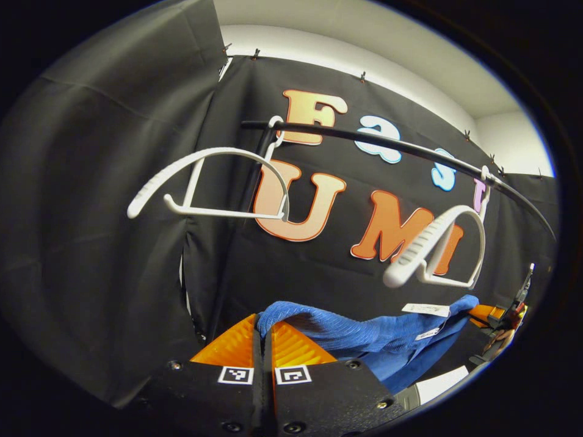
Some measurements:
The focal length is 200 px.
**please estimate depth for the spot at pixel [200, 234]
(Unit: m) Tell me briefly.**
Maybe 0.753m.

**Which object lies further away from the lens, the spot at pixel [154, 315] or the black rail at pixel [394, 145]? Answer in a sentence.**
It would be the spot at pixel [154, 315].

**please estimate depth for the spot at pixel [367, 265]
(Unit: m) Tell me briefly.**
Maybe 0.751m.

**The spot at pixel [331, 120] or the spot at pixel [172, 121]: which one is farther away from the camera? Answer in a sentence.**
The spot at pixel [331, 120] is farther.

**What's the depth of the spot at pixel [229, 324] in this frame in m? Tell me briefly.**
Approximately 0.811m.

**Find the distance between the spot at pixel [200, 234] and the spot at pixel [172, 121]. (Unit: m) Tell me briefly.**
Close to 0.536m.

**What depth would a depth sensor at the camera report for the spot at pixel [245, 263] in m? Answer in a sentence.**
That's 0.780m.

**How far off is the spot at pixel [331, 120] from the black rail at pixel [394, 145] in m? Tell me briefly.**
~0.617m

